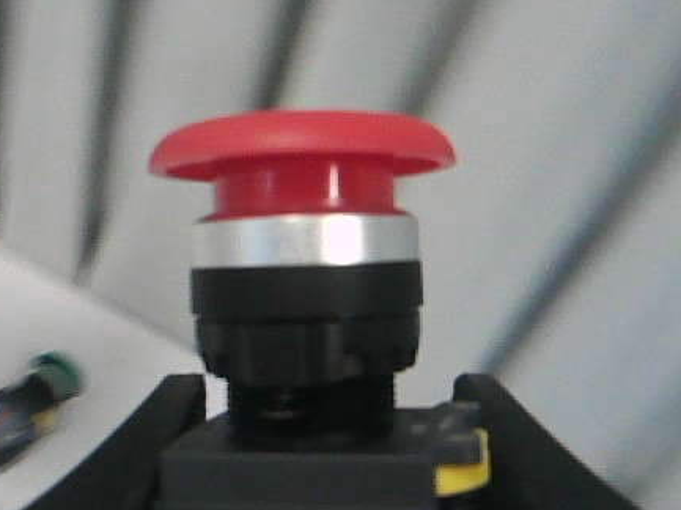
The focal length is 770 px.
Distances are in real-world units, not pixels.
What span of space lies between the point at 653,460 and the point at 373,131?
499 mm

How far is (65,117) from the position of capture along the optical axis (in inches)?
21.55

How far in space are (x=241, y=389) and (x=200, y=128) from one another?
33mm

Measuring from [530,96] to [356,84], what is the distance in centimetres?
10.0

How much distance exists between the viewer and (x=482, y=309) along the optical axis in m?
0.490

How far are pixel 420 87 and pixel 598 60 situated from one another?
0.107 meters

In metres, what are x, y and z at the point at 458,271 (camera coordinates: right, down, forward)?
(0.072, 0.010, 0.475)

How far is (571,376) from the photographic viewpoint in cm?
48.6

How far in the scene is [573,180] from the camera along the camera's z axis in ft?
1.422

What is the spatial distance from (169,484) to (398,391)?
0.473 m

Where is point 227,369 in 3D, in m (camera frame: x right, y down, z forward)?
(-0.014, 0.014, 0.096)

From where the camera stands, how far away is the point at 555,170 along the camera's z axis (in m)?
0.428

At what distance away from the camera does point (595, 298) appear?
0.452 m

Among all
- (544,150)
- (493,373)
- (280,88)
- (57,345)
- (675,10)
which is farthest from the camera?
(57,345)

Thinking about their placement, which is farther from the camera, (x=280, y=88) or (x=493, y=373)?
(x=493, y=373)

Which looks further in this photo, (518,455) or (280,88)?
(280,88)

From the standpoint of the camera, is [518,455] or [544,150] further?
[544,150]

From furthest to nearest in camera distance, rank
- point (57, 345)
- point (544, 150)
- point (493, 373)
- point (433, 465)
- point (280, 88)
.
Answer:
1. point (57, 345)
2. point (493, 373)
3. point (280, 88)
4. point (544, 150)
5. point (433, 465)

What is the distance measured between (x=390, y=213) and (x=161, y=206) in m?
0.474

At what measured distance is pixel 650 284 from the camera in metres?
0.435

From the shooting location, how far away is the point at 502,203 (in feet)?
1.449

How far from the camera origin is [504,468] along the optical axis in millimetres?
91

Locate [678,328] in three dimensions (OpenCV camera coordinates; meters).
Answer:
(0.196, 0.042, 0.458)
